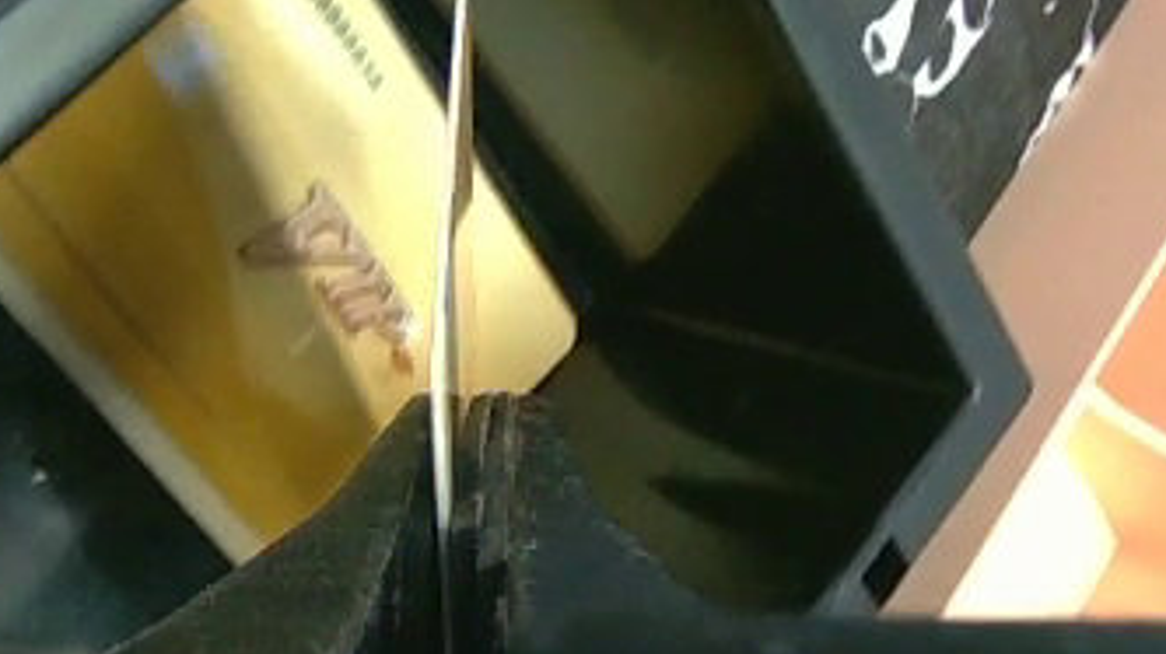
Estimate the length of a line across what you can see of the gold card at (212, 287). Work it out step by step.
Actual span ~ 6.5 cm
Endpoints: (90, 397), (435, 90)
Apparent span = sqrt((435 - 90)**2 + (397 - 90)**2) = 462 px
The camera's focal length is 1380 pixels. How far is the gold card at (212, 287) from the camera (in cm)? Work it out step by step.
Depth = focal length * actual span / apparent span = 1380 * 6.5 / 462 = 19.4 cm
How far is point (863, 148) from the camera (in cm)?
15.5
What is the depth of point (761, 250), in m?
0.182
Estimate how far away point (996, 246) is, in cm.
29.0
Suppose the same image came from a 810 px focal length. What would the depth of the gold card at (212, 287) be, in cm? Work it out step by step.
Depth = focal length * actual span / apparent span = 810 * 6.5 / 462 = 11.4 cm
